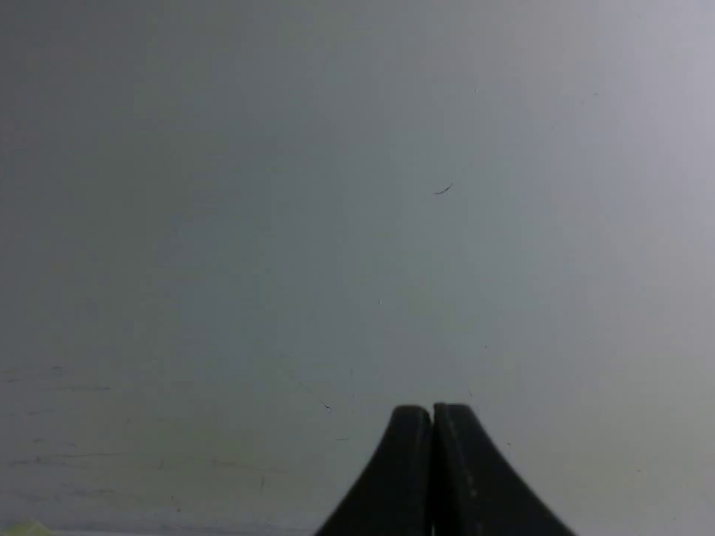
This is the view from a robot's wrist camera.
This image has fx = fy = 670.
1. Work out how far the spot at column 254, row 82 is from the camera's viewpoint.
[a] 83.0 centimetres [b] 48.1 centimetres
a
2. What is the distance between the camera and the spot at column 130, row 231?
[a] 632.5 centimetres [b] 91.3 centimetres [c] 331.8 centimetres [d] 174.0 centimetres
b
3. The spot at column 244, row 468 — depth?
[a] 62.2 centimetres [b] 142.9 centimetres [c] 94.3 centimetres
c
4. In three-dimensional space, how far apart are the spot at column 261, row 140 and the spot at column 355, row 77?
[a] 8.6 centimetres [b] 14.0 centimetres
b
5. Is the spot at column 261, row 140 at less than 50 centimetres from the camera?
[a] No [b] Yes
a
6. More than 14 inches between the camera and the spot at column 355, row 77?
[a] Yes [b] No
a
